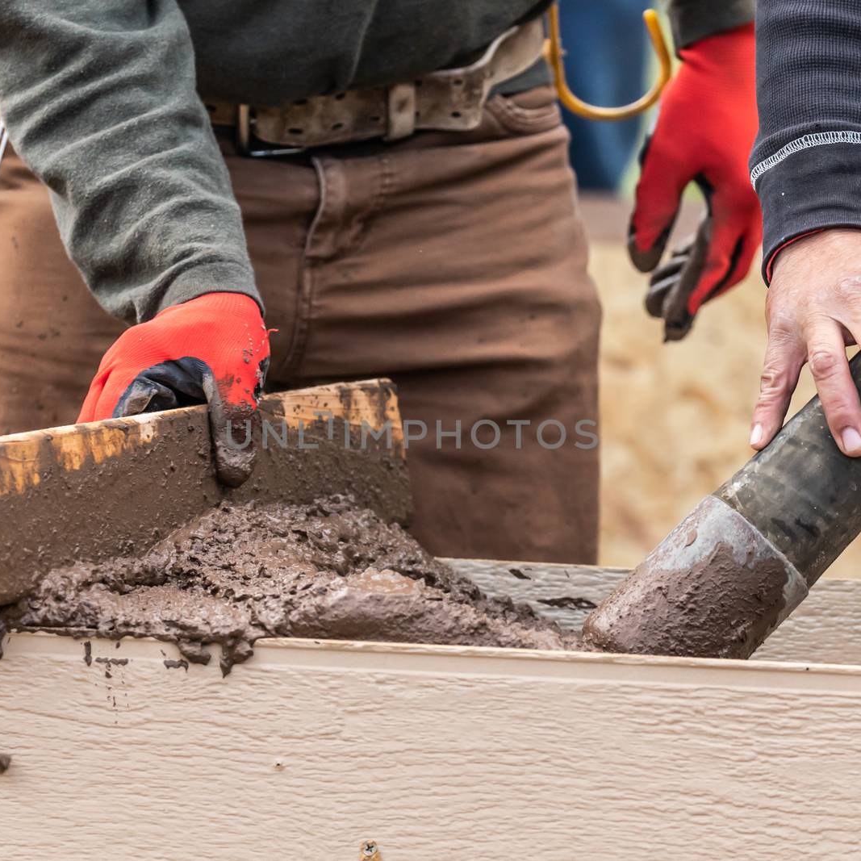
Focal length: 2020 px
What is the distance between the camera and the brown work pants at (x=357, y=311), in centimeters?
127.9 centimeters
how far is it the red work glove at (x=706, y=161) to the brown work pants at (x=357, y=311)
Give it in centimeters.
27.7 centimeters
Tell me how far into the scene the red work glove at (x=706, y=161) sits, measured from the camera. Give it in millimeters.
1378 millimeters
